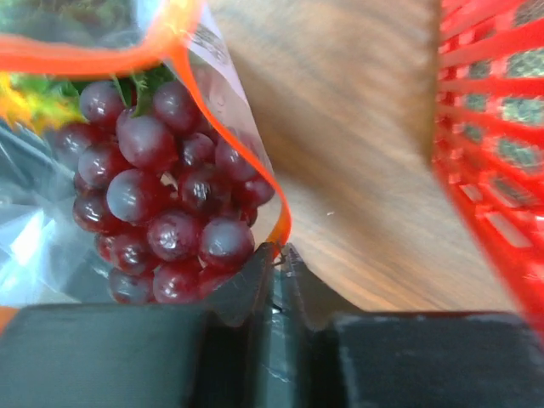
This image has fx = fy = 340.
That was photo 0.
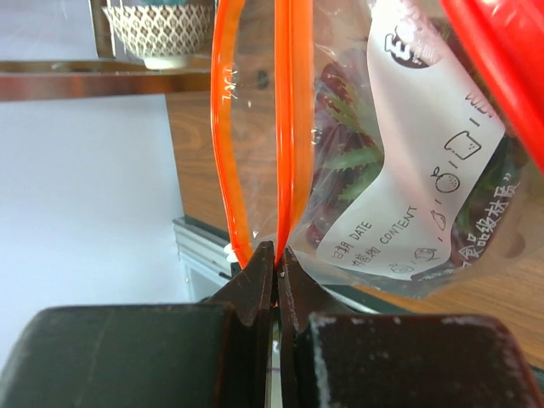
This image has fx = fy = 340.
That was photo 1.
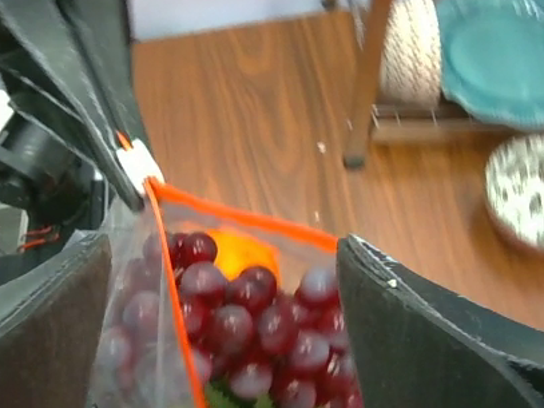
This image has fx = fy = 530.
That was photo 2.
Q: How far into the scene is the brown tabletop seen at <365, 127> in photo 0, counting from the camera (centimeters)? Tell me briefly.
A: 25.8 centimeters, roughly.
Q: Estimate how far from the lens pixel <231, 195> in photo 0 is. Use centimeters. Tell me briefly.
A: Maybe 14.3 centimeters.
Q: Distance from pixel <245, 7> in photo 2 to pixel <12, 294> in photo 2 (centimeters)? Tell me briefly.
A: Around 68.9 centimeters, point to point.
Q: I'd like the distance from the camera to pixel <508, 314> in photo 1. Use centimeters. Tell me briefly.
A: Maybe 29.9 centimeters.
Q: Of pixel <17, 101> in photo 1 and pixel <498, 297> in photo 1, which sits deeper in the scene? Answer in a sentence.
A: I'd go with pixel <498, 297> in photo 1.
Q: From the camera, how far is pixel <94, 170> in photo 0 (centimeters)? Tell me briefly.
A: About 13.5 centimeters.
